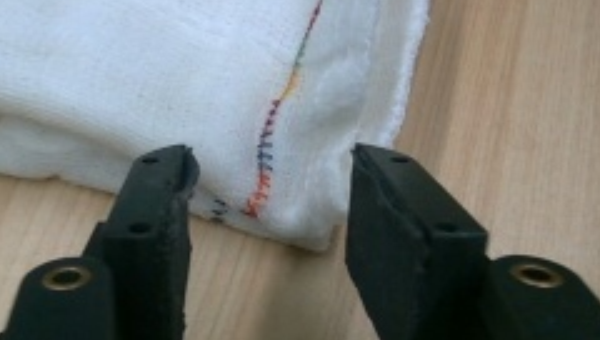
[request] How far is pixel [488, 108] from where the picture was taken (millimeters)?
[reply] 159 millimeters
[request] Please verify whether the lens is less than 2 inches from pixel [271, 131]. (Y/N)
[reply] N
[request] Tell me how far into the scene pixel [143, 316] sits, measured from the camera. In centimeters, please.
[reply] 7.7 centimeters
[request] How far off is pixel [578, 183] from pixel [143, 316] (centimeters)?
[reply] 11.9 centimeters
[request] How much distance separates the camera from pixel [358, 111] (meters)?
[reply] 0.131 meters
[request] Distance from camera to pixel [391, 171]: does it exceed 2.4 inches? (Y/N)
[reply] Y
